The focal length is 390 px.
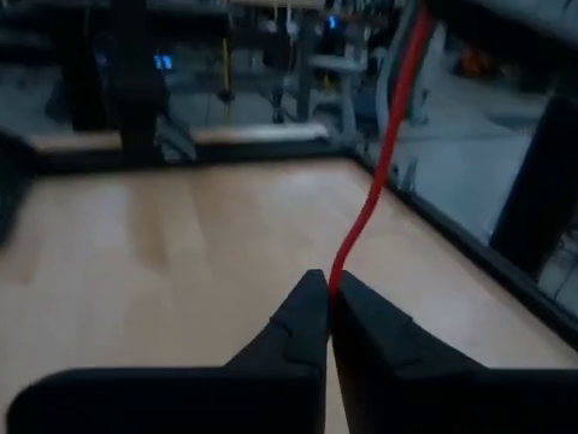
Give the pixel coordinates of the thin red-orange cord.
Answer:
[384, 157]

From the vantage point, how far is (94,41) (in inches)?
33.11

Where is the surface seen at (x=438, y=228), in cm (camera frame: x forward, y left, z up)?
(51.8, -19.9, -1.5)

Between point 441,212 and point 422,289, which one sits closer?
point 422,289

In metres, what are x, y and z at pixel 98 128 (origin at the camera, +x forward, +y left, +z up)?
(0.944, 0.461, 0.214)

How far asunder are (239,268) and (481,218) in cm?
217.2

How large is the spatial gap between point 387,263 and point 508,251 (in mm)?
668

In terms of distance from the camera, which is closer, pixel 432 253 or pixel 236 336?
pixel 236 336

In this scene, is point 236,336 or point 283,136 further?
point 283,136

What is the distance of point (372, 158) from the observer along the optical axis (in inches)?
27.23

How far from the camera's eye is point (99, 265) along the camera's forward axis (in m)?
0.410

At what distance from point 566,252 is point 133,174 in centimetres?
214.5

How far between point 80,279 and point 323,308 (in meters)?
0.382

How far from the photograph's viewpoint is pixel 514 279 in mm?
417

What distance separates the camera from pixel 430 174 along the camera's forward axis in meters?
2.762

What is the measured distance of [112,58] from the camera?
1.702ft

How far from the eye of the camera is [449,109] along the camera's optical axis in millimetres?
4333

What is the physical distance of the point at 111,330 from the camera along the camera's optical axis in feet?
1.105
